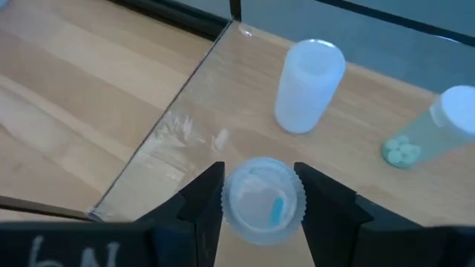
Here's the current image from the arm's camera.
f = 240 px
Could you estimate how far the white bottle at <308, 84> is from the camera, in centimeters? Estimated at 13.0cm.
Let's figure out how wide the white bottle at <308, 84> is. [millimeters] 32mm
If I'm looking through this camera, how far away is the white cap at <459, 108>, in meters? It's 0.112m away.
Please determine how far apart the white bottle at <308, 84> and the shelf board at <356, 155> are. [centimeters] Around 7.0cm, point to point.
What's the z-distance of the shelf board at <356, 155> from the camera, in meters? 0.166m.
